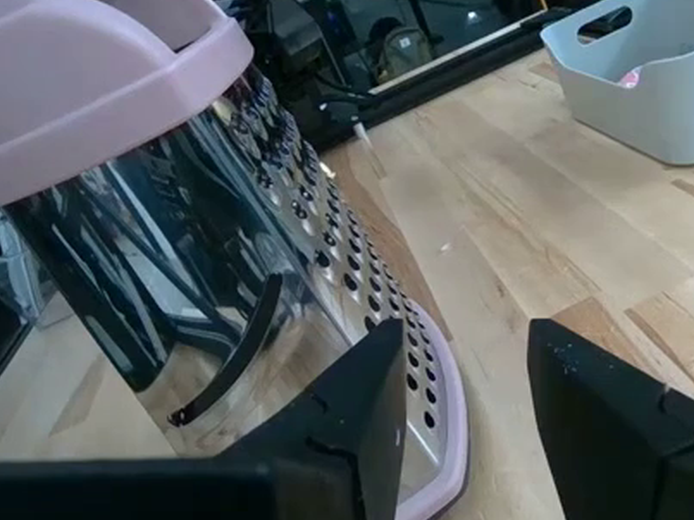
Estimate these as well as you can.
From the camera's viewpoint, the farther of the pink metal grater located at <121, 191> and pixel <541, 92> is pixel <541, 92>.
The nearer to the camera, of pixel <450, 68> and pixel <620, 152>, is pixel <620, 152>.
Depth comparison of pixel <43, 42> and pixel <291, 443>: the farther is pixel <43, 42>.
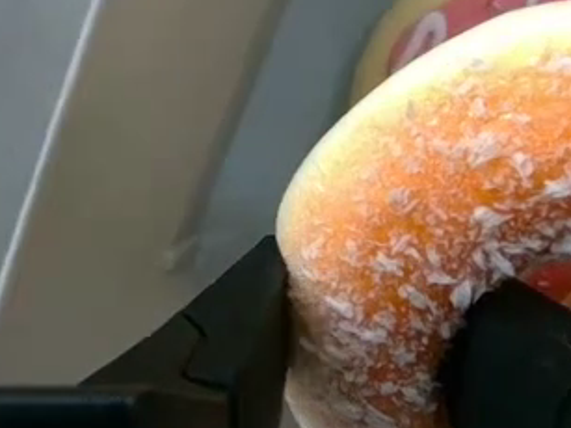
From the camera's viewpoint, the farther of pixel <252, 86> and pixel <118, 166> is pixel <252, 86>.
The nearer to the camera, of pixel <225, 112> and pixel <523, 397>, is pixel <523, 397>.
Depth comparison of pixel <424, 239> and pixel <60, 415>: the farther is pixel <424, 239>.
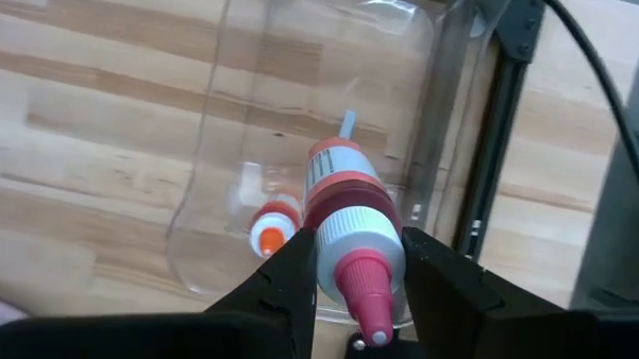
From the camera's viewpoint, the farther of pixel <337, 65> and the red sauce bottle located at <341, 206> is pixel <337, 65>.
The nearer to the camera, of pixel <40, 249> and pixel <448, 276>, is pixel <448, 276>.
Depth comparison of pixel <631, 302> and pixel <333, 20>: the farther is pixel <631, 302>.
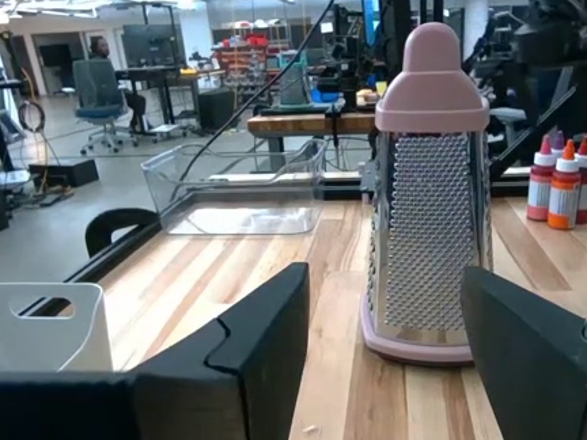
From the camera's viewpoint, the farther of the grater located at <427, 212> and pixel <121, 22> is pixel <121, 22>.
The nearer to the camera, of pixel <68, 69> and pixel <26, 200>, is pixel <26, 200>.
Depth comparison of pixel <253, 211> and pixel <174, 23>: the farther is pixel <174, 23>.
